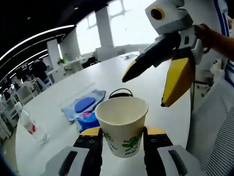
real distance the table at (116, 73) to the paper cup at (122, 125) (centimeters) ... 63.1
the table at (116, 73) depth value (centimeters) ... 68.8
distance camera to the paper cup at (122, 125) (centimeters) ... 7.5
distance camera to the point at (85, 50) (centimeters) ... 378.8
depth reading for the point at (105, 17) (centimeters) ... 231.3
